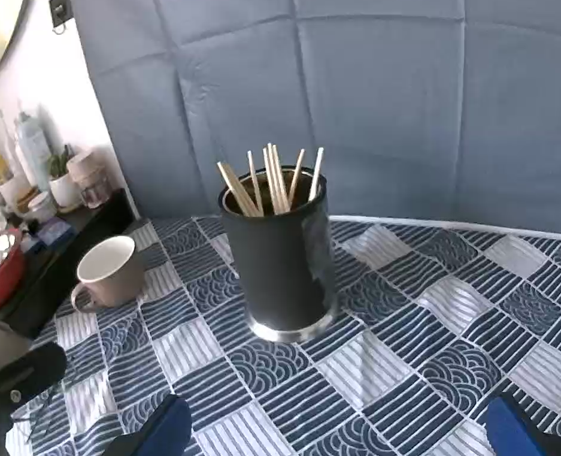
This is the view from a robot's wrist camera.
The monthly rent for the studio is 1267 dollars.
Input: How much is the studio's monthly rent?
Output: 1267 dollars
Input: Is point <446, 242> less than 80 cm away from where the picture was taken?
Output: yes
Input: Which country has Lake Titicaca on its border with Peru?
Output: Bolivia shares Lake Titicaca with Peru.
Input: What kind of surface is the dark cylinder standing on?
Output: A table with a patterned cloth
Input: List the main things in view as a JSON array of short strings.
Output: ["black cylindrical container", "wooden sticks", "mug", "patterned tablecloth", "grey-blue hanging cloth", "small potted plant", "clear bottle", "red object"]
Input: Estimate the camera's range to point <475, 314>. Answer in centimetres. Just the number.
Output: 38.8
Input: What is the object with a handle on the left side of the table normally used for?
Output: It is normally used for drinking hot drinks such as coffee or tea.
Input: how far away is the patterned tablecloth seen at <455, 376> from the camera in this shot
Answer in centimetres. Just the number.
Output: 33.2
